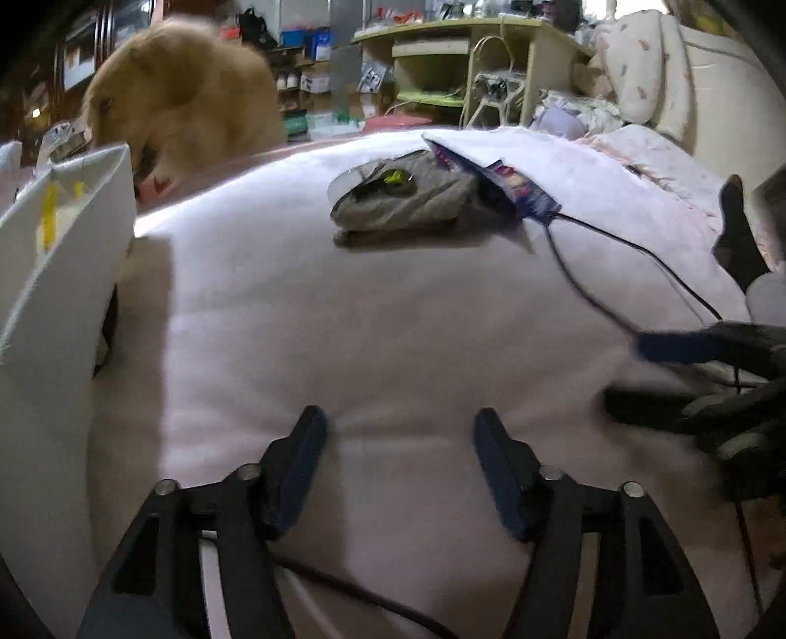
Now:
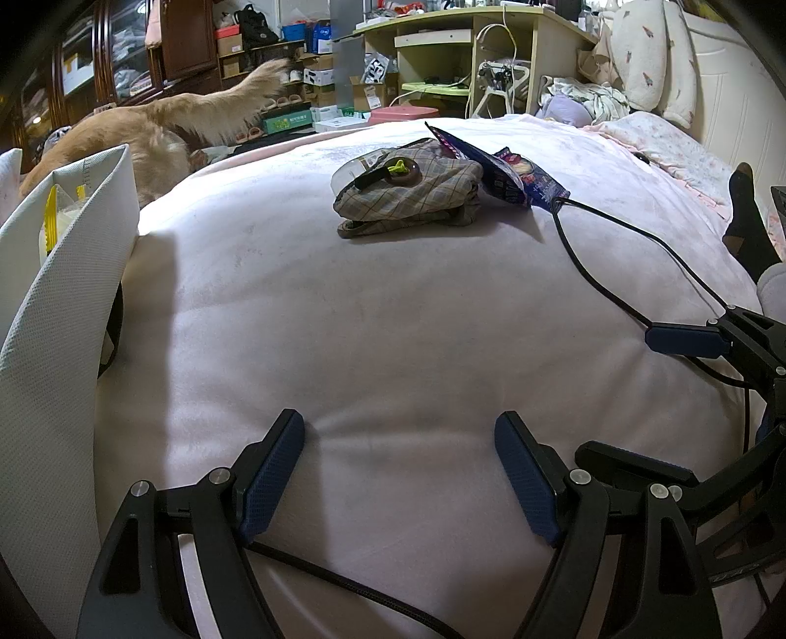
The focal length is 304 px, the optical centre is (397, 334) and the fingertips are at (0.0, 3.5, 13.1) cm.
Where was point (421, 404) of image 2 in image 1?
[415, 410]
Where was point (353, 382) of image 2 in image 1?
[350, 389]
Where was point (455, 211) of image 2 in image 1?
[449, 222]
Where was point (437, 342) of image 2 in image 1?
[431, 351]
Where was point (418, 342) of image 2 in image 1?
[413, 352]
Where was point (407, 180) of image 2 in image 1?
[403, 191]
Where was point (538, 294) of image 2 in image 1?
[529, 304]
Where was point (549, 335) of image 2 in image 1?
[539, 344]
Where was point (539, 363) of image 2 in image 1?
[529, 372]
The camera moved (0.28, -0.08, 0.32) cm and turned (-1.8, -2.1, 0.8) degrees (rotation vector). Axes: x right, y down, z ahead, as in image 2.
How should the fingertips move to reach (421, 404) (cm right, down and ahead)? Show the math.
Match in image 1: (415, 410)
Lens distortion: small
Without the rotation = (415, 410) rotated by (1.8, 2.1, -0.8) degrees = (427, 400)
Disparity in x = 427 − 421 = 6 px, too small to triangulate
Depth by eye ≈ 11.7 cm
Right of the camera = (x − centre x) × depth / focal length = (421 − 397) × 11.7 / 304 = 0.9 cm
Down from the camera = (y − centre y) × depth / focal length = (404 − 334) × 11.7 / 304 = 2.7 cm
From the fingertips = (right, down, depth) − fingertips = (0.9, 2.7, 11.7) − (0.0, 3.5, 13.1) = (0.9, -0.8, -1.4) cm
Between the fingers? maybe
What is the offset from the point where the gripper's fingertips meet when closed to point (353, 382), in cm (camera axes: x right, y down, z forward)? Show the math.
Match in image 1: (350, 389)
Lens distortion: small
Without the rotation = (350, 389) rotated by (1.8, 2.1, -0.8) degrees = (362, 380)
Disparity in x = 362 − 353 = 9 px, too small to triangulate
Depth by eye ≈ 12.3 cm
Right of the camera = (x − centre x) × depth / focal length = (353 − 397) × 12.3 / 304 = -1.8 cm
Down from the camera = (y − centre y) × depth / focal length = (382 − 334) × 12.3 / 304 = 1.9 cm
From the fingertips = (right, down, depth) − fingertips = (-1.8, 1.9, 12.3) − (0.0, 3.5, 13.1) = (-1.8, -1.6, -0.8) cm
Between the fingers? maybe
